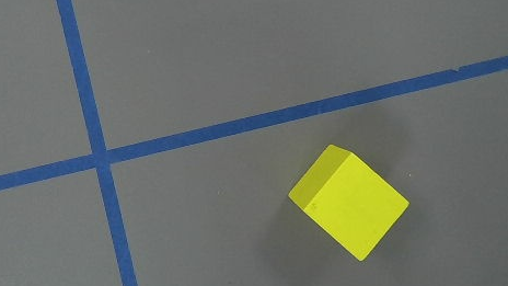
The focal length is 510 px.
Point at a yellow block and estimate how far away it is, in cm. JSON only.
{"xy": [341, 192], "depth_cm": 32.1}
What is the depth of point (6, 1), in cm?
35.0
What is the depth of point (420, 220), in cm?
37.6
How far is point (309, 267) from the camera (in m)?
0.37
